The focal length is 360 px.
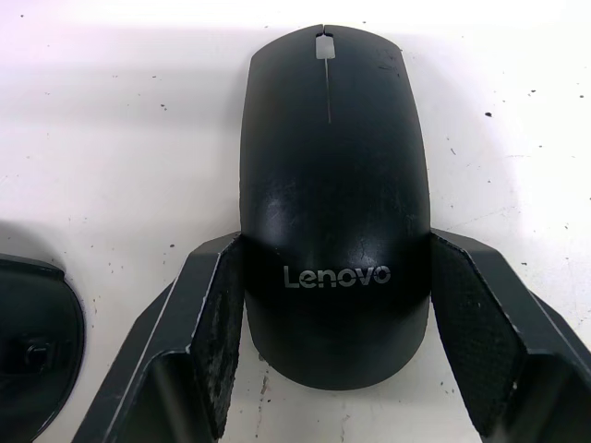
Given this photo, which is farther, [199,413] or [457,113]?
[457,113]

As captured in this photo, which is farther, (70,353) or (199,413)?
(70,353)

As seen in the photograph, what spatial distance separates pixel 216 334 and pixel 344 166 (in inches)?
1.94

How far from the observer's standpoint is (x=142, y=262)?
0.117 m

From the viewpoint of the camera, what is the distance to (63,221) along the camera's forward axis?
0.403 ft

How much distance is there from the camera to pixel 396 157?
0.311 ft

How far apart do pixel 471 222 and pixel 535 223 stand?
2.1 cm

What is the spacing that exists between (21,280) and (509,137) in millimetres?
165

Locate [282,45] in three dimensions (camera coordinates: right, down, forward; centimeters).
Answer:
(-0.4, -5.4, 11.2)

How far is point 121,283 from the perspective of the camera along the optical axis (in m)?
0.114

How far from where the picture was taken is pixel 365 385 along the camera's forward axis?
0.089 m

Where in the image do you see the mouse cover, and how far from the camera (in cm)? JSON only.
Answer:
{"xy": [332, 203], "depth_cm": 8.7}

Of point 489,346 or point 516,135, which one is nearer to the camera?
point 489,346

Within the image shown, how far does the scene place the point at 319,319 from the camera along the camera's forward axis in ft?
0.276

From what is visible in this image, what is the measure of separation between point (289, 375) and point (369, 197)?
0.050m

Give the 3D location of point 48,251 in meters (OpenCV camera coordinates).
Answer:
(-0.082, 0.011, 0.118)

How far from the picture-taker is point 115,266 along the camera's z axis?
0.117 meters

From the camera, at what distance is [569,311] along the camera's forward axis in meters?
0.108
